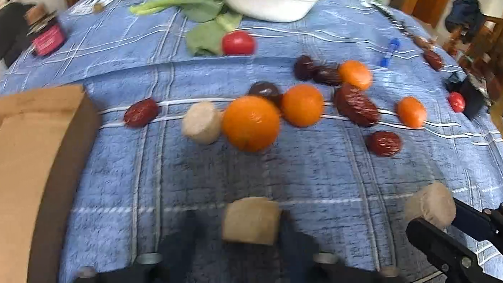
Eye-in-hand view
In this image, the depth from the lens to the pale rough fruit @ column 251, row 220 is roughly 10.4 cm.
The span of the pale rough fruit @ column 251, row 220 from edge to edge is 2.7 cm.
